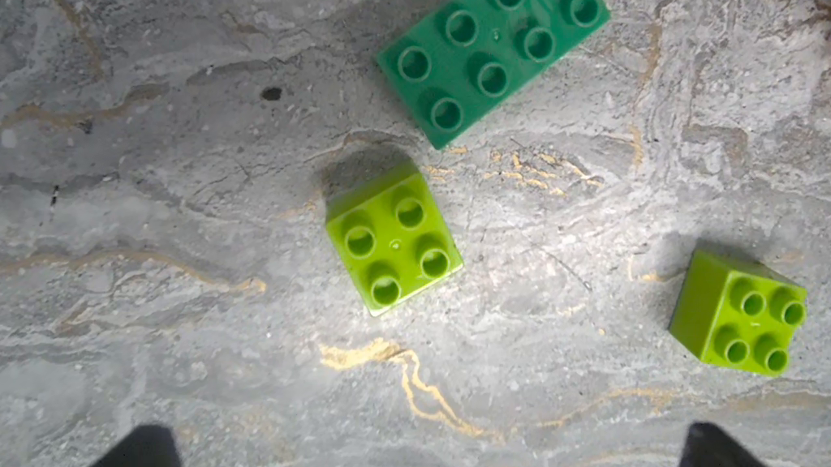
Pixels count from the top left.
1. After turning the picture upside down, would the lime brick located at (736, 319) end up nearer the top edge than the dark-green rectangular plastic brick located at (531, 8)?
yes
2. If the lime brick located at (736, 319) were removed, would the number of items to the left of the gripper, from the camera's view, go down?
no
3. After turning the picture upside down, would the dark-green rectangular plastic brick located at (531, 8) end up nearer the top edge than the lime brick located at (736, 319)?
no
4. After mirroring the image horizontally, which of the two has the smaller x coordinate, the dark-green rectangular plastic brick located at (531, 8) or the lime brick located at (736, 319)?
the lime brick
